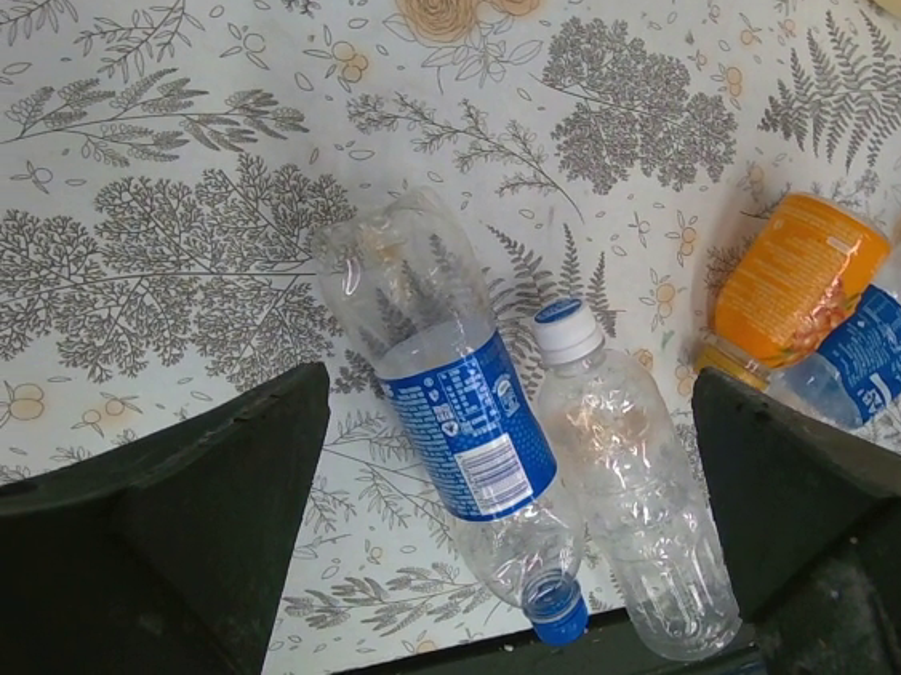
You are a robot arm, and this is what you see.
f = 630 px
hmm, the blue cap at pixel x=567, y=627... left of my hand or right? Right
Is the white cap at pixel x=567, y=331 left or right of the robot hand? Right
From the tips of the fingers, how far is it to the blue-labelled bottle at pixel x=404, y=287? 14.4 cm
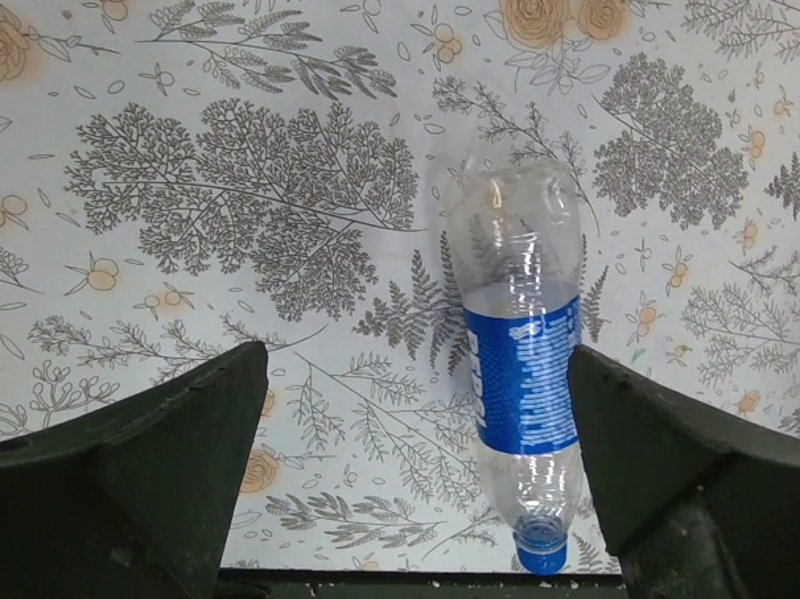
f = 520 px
hmm, the blue-labelled bottle at pixel x=514, y=217... left of my hand or right? Right
